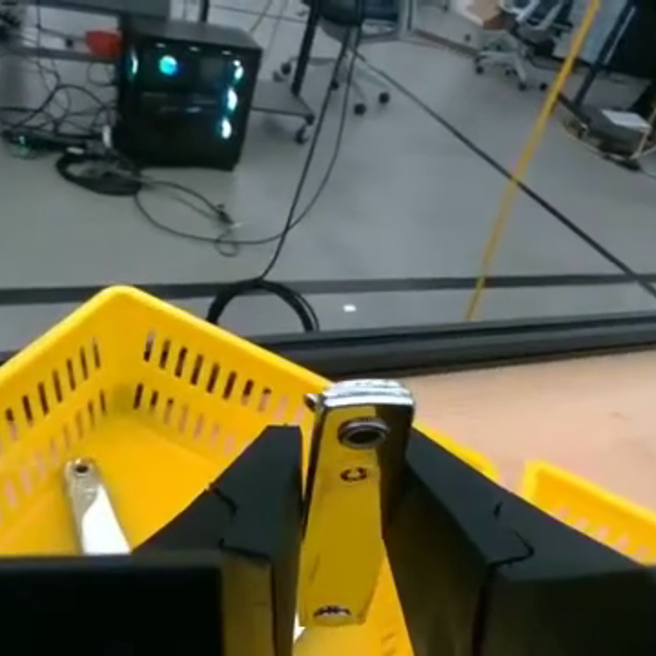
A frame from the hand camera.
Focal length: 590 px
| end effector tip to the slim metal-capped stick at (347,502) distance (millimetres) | 22 |
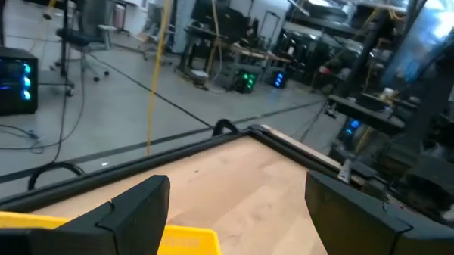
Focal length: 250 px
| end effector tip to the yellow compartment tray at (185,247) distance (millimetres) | 217 |
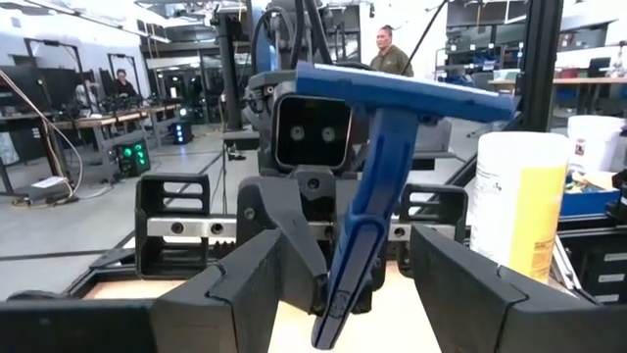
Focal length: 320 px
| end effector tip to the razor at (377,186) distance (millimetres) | 30 |
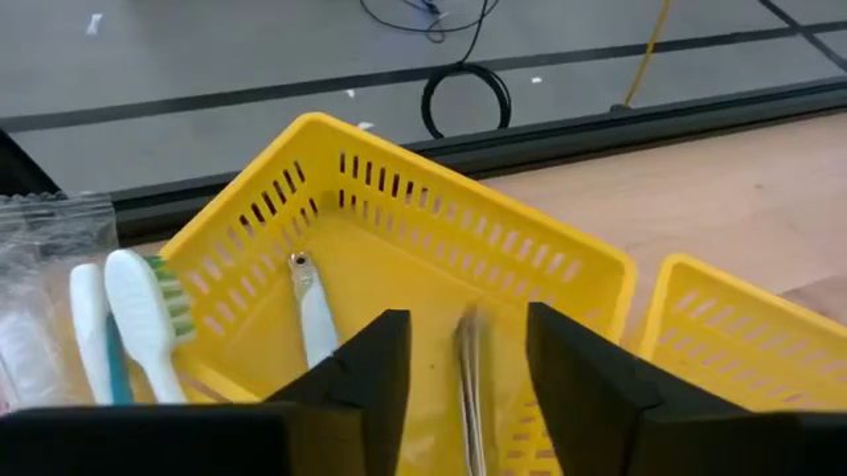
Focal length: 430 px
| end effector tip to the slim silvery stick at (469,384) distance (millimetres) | 86 |
